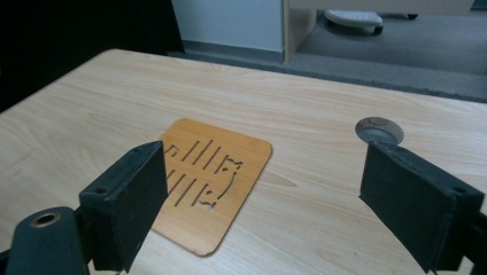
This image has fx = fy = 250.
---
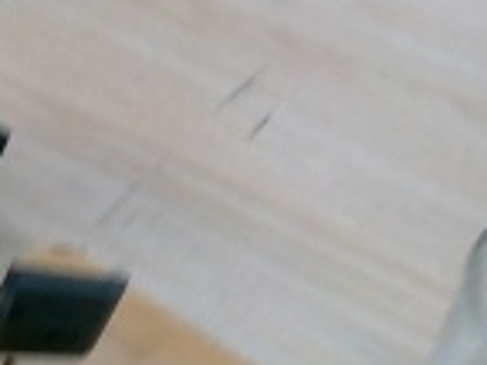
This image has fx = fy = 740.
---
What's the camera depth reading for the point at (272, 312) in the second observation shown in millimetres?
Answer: 272
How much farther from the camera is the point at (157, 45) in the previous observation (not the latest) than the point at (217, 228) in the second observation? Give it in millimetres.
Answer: 1195
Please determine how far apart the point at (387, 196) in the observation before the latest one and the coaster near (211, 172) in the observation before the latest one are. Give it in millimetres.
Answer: 202
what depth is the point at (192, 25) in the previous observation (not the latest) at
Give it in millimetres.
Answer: 1691
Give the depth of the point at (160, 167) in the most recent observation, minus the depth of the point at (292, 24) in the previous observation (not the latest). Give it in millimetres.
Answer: -1141
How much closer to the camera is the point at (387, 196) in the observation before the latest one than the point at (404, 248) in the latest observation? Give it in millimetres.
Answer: 218
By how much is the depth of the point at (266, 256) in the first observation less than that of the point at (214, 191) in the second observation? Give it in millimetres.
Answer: 107
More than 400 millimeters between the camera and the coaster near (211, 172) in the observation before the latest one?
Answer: no
